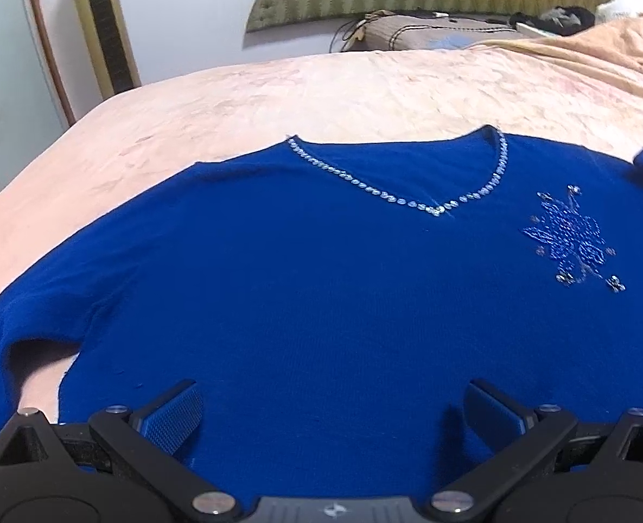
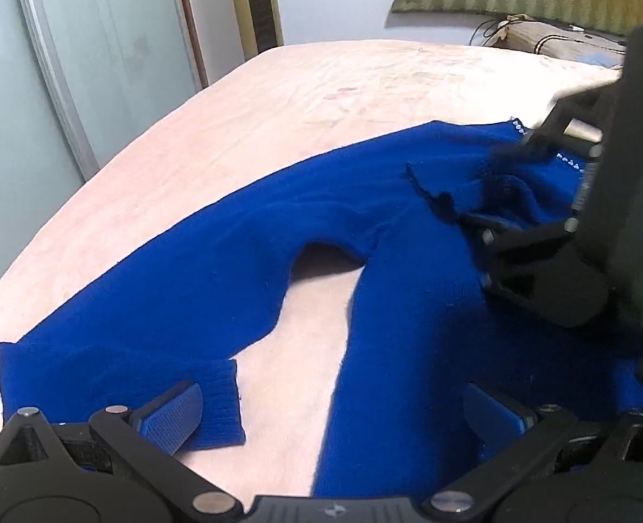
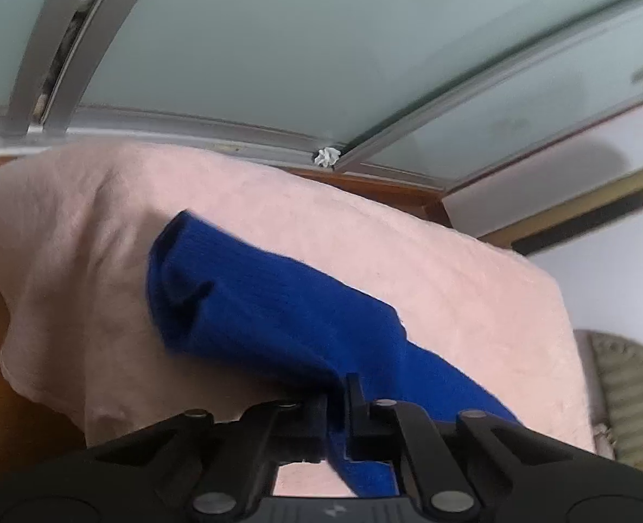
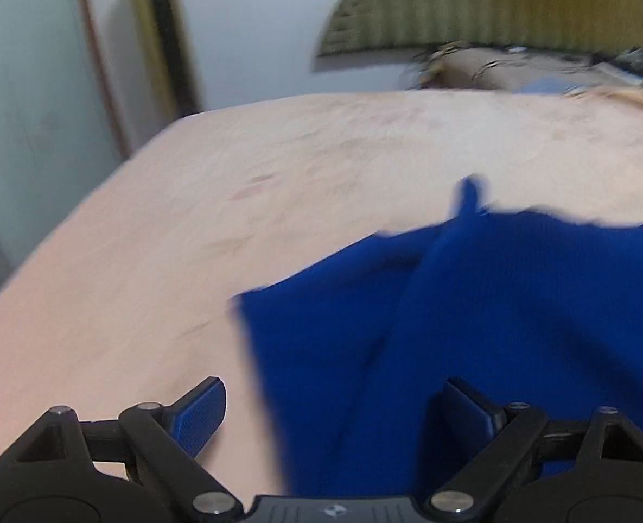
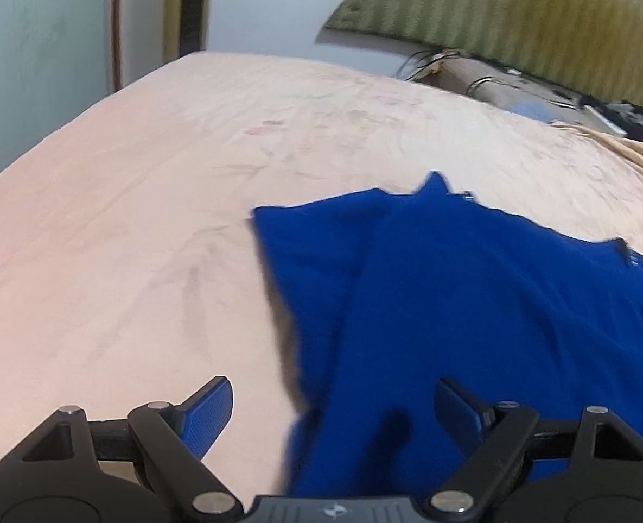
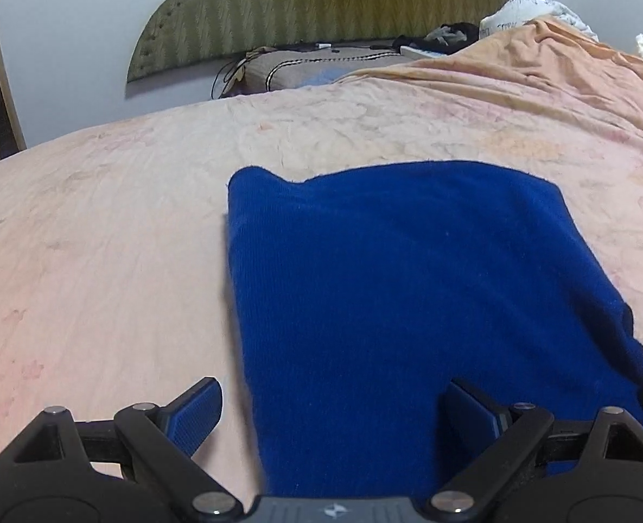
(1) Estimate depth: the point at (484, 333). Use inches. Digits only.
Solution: 6.9
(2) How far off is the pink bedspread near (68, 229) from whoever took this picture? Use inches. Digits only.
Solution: 13.3
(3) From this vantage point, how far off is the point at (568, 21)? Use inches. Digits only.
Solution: 30.1
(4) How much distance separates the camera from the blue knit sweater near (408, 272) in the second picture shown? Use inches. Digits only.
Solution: 8.8
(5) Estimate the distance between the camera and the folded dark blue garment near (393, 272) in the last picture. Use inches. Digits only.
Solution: 8.0
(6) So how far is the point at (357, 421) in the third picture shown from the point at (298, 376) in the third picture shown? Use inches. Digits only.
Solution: 1.2
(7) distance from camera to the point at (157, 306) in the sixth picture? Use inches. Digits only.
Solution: 9.8
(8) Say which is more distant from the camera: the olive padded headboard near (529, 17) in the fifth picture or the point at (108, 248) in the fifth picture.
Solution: olive padded headboard near (529, 17) in the fifth picture
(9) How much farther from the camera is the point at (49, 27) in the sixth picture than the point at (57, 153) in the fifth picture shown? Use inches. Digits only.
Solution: 25.9
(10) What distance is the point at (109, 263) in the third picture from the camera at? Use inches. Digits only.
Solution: 5.4
